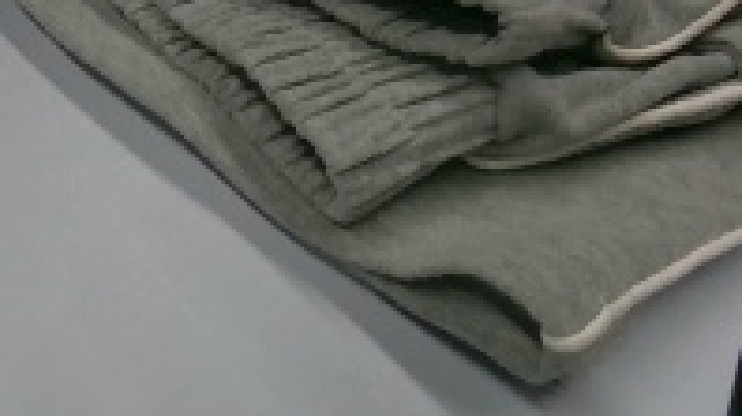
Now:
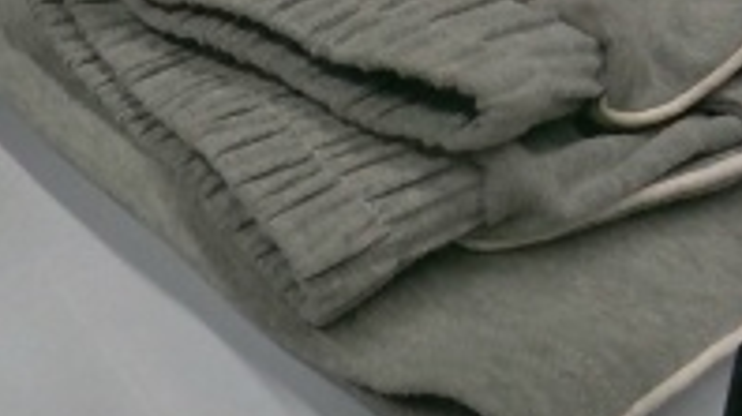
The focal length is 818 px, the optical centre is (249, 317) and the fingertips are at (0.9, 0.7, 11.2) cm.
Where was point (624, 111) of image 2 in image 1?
[625, 47]
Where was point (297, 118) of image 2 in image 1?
[329, 39]
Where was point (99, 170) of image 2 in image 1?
[135, 86]
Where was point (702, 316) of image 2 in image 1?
[691, 223]
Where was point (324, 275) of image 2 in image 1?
[353, 170]
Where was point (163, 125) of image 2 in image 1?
[200, 45]
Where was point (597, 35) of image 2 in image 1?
out of view
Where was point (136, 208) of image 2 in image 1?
[170, 120]
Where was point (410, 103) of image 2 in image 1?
[434, 26]
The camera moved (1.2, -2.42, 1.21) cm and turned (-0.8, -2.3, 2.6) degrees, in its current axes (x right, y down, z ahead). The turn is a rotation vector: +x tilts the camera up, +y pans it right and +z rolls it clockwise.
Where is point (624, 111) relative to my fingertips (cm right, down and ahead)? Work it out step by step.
In image 1: (625, 47)
Lens distortion: small
Without the rotation = (625, 47) rotated by (0.8, 2.3, -2.6) degrees = (654, 11)
Parallax in y = 11 − 111 = -100 px
Pixels from centre = 11 − 317 = -306 px
Depth = (focal length × move down − pixels from centre × move ahead) / parallax = (818 × (-2.42) − (-306) × 1.21) / (-100) = (-1979.56 − (-370.26)) / (-100) = -1609.3 / (-100) = 16.1 cm
Right of the camera = (x − centre x) × depth / focal length = (624 − 249) × 16.1 / 818 = 7.4 cm
Down from the camera = (y − centre y) × depth / focal length = (111 − 317) × 16.1 / 818 = -4.1 cm
From the fingertips = (right, down, depth) − fingertips = (7.4, -4.1, 16.1) − (0.9, 0.7, 11.2) = (6.5, -4.8, 4.9) cm
Would closing now pinch that exact spot? no
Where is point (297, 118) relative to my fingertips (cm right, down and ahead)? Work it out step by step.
In image 1: (329, 39)
Lens distortion: small
Without the rotation = (329, 39) rotated by (0.8, 2.3, -2.6) degrees = (350, 21)
Parallax in y = 21 − 118 = -97 px
Pixels from centre = 21 − 317 = -296 px
Depth = (focal length × move down − pixels from centre × move ahead) / parallax = (818 × (-2.42) − (-296) × 1.21) / (-97) = (-1979.56 − (-358.16)) / (-97) = -1621.4 / (-97) = 16.7 cm
Right of the camera = (x − centre x) × depth / focal length = (297 − 249) × 16.7 / 818 = 1.0 cm
Down from the camera = (y − centre y) × depth / focal length = (118 − 317) × 16.7 / 818 = -4.1 cm
From the fingertips = (right, down, depth) − fingertips = (1.0, -4.1, 16.7) − (0.9, 0.7, 11.2) = (0.1, -4.8, 5.5) cm
Would closing now pinch that exact spot? no
